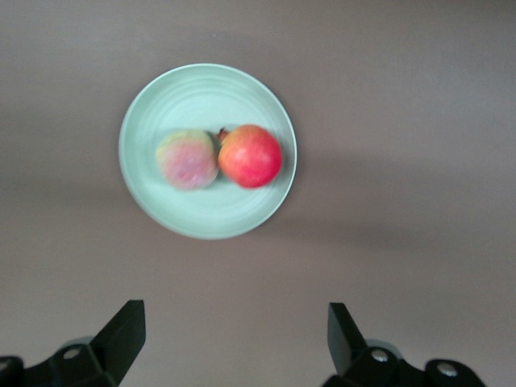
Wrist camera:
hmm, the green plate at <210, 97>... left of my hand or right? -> left
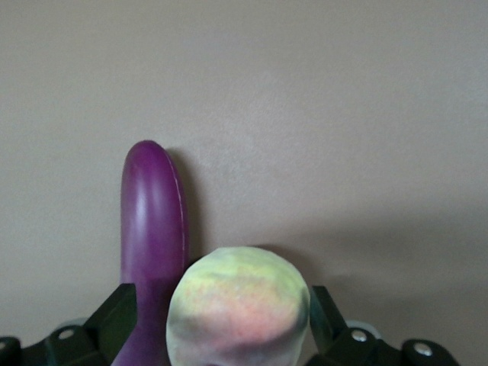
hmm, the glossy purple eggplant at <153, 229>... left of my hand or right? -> left
